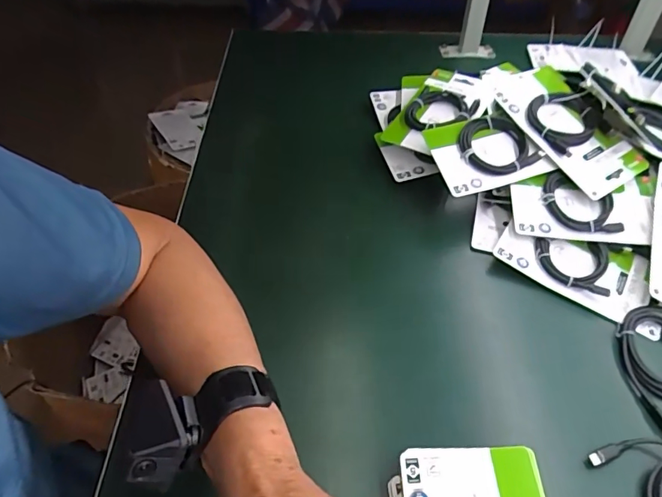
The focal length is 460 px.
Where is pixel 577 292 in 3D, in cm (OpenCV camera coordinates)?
(25.4, 4.5, 45.3)

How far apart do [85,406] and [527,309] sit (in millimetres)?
600

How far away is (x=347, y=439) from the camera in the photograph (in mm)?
440

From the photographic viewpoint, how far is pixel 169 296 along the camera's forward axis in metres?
0.349

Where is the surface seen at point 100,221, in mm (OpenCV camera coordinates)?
(-156, -18, 331)

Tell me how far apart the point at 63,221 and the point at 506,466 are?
0.349m

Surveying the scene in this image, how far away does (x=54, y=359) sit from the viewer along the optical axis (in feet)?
3.235

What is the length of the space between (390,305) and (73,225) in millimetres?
307

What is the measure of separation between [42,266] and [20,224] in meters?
0.028

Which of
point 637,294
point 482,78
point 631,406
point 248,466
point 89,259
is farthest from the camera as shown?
point 482,78

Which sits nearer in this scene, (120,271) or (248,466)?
(248,466)

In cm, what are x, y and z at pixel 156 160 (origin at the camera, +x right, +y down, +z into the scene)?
(-44.5, -22.6, 123.5)

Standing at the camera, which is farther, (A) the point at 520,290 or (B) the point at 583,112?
(B) the point at 583,112

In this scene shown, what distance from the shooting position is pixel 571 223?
0.481 metres

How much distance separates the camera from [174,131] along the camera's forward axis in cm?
129.6

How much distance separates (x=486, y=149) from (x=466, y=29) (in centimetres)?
35.6

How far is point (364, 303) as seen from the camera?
52.0cm

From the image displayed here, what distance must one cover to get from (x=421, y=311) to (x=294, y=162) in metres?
0.315

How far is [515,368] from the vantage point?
41.8 cm

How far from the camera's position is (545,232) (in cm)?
48.2

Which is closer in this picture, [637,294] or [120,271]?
[120,271]

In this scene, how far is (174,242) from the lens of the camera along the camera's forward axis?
1.272 ft

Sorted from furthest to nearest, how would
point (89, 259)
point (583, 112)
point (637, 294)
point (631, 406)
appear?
point (583, 112) > point (637, 294) > point (631, 406) > point (89, 259)
